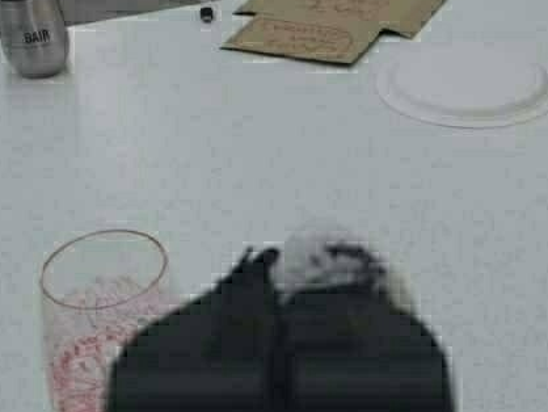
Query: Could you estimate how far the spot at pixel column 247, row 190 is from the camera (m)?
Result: 0.824 meters
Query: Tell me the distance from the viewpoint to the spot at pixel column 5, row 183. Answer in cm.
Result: 86.9 centimeters
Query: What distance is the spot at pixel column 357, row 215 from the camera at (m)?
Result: 0.777 meters
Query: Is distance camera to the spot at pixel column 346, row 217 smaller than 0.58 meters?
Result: Nope
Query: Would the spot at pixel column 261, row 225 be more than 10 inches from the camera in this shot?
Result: Yep
